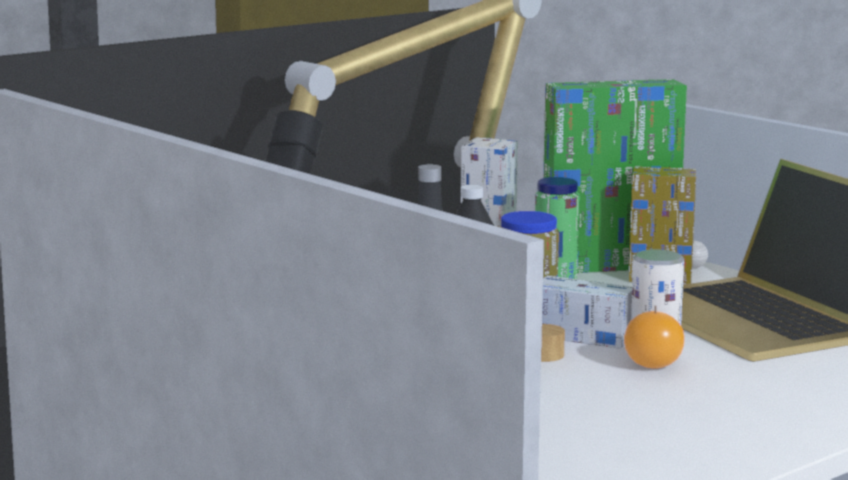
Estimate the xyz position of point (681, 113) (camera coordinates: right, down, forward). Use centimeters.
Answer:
(38.9, -19.1, 256.1)

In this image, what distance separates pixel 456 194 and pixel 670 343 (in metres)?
0.91

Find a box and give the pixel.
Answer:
[587,310]

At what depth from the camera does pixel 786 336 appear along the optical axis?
88.87 inches

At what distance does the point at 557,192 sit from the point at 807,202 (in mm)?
360

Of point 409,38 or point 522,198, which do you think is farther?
point 522,198

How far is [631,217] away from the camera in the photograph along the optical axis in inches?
99.23

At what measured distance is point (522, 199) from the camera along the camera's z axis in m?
5.81

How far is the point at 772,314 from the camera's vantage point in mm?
2349

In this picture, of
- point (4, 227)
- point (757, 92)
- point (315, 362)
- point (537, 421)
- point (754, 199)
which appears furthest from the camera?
point (757, 92)

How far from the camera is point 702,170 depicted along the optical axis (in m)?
3.08

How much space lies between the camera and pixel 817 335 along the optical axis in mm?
2259

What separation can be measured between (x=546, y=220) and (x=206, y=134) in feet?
1.86

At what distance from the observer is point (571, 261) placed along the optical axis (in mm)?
2521

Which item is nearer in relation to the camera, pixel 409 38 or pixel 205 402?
pixel 205 402

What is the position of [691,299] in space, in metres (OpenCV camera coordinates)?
(0.382, 0.085, 2.421)

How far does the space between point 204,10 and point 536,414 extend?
4339mm

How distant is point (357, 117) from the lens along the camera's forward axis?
279.8 cm
